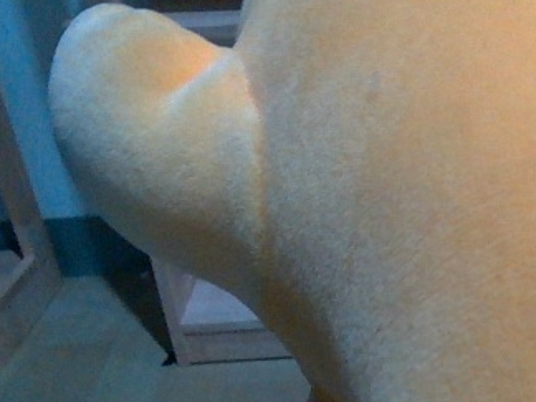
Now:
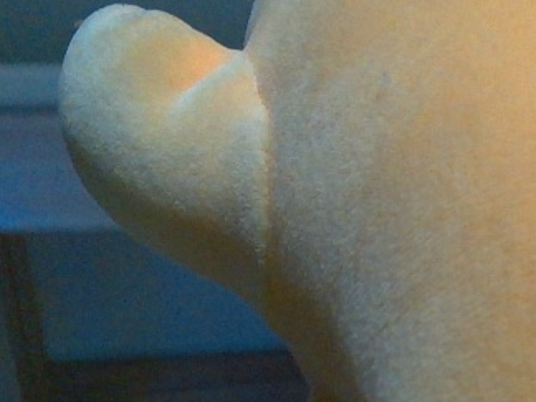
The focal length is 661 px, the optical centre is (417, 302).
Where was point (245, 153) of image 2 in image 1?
moved
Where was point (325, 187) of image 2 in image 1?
moved
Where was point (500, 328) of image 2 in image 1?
moved
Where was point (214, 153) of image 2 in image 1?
moved
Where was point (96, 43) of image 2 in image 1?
moved
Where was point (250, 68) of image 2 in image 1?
moved
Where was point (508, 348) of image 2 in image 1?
moved
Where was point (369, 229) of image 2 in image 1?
moved
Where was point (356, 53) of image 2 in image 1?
moved
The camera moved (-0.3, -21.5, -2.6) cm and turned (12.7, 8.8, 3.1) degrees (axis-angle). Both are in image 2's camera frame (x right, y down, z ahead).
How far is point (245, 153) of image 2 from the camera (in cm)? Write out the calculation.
Match in image 1: it moved, so can't triangulate
Depth ≈ 9.4 cm
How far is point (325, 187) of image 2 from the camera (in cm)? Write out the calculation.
Match in image 1: it moved, so can't triangulate
Depth ≈ 8.5 cm
